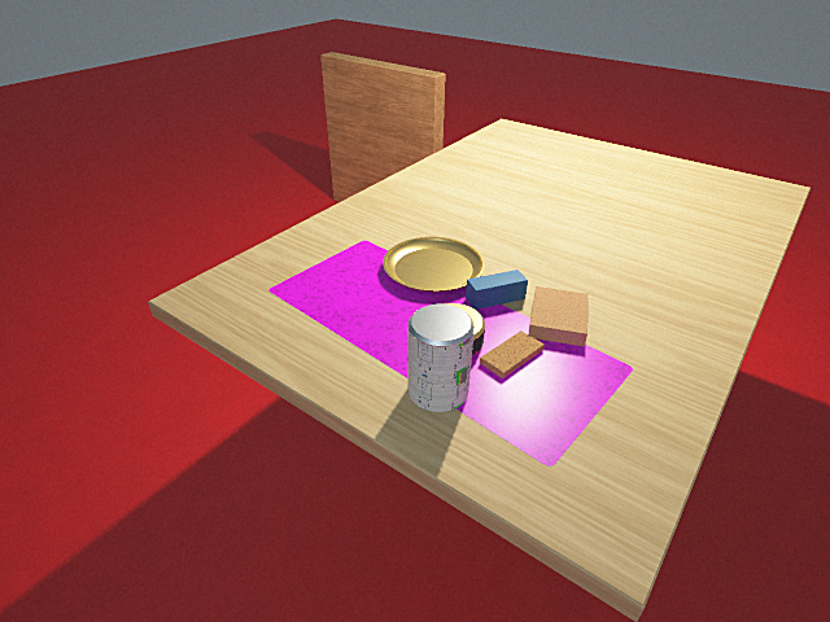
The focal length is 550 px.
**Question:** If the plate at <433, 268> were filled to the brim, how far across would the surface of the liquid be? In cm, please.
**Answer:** 15.6

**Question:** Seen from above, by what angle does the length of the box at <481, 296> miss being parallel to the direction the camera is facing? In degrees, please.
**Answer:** 71

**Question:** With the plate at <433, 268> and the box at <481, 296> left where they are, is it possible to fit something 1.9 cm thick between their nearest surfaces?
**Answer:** no

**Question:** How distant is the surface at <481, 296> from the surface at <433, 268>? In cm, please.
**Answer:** 12.4

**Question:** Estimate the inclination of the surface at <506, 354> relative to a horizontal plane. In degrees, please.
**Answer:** 0

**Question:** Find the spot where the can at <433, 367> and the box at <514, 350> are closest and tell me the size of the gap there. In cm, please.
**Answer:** 3.9

